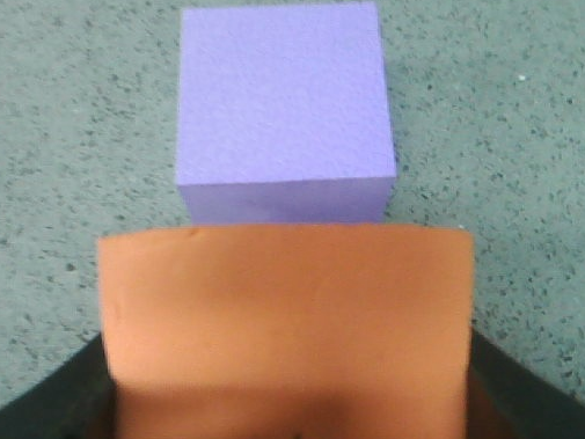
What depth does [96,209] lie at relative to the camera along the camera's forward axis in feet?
0.706

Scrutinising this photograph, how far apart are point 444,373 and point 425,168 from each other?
0.143 metres

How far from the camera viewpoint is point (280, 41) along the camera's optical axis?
0.171 meters

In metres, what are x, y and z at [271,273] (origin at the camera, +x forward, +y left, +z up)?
(0.083, 0.003, -0.008)

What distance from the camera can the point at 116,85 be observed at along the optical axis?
0.775 feet

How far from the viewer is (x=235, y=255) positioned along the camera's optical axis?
8.3 centimetres

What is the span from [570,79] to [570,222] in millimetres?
65

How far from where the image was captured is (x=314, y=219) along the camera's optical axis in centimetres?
17.8

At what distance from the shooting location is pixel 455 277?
8.8 centimetres

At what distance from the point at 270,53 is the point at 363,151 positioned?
4.2 centimetres

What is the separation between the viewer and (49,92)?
23.5 centimetres

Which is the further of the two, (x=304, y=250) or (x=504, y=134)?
(x=504, y=134)

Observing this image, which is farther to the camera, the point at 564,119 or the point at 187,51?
the point at 564,119

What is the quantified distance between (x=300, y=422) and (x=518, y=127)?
0.180m

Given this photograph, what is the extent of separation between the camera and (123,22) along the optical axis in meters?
0.249

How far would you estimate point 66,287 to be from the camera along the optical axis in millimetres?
204

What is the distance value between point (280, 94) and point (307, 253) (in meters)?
0.090

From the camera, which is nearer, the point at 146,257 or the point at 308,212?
the point at 146,257

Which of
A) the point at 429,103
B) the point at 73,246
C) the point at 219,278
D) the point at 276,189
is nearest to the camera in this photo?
the point at 219,278

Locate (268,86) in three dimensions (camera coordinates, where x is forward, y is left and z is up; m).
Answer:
(0.164, 0.007, 0.039)

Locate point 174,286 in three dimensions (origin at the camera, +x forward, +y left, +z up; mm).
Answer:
(84, 17, -10)

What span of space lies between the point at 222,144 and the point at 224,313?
0.082 metres

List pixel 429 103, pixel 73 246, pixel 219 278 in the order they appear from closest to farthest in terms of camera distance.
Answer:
pixel 219 278
pixel 73 246
pixel 429 103
